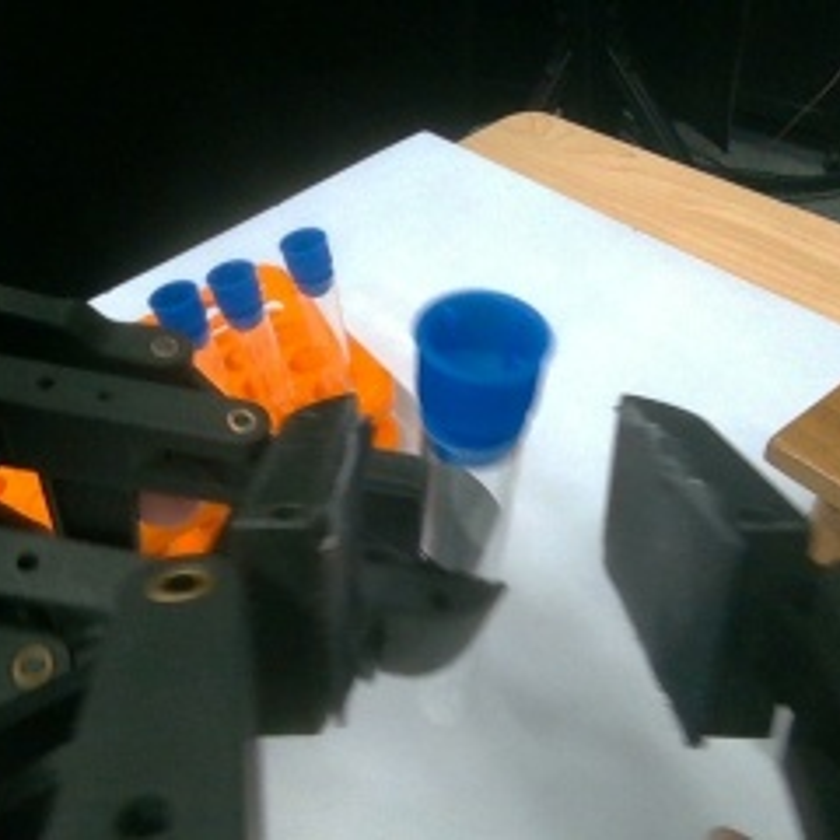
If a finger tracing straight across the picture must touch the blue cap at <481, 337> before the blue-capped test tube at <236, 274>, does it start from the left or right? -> Right.
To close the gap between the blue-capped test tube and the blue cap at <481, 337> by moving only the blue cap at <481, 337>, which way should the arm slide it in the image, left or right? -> Left.
